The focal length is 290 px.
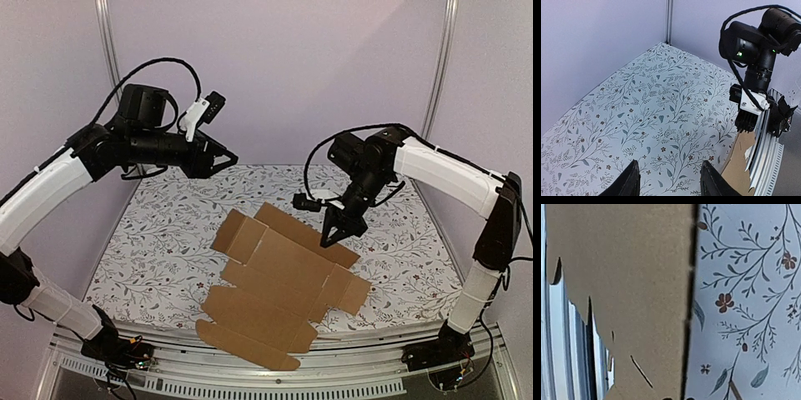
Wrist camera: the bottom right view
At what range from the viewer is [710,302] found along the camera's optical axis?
0.280 metres

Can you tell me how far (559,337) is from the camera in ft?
1.085

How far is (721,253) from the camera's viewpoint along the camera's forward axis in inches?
10.78

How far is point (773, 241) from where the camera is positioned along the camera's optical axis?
0.259m

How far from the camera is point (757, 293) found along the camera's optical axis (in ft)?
0.875

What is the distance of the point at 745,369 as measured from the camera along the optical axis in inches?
10.81

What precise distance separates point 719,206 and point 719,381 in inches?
6.84

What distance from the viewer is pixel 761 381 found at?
0.271 m

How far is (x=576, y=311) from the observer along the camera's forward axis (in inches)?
12.57

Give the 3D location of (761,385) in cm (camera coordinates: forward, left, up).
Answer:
(27.1, -8.9, -8.5)

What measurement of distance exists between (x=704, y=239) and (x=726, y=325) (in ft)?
0.285

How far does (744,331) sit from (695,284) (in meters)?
0.066

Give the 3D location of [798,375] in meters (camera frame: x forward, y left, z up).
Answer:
(0.260, -0.125, -0.076)

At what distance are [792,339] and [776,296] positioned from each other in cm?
4.5

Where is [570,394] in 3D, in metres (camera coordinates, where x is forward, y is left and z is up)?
(0.333, 0.123, -0.117)

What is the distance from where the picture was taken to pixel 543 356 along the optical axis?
1.115 feet

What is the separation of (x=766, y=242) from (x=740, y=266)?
0.034 metres

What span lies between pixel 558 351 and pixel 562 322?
3.7 cm
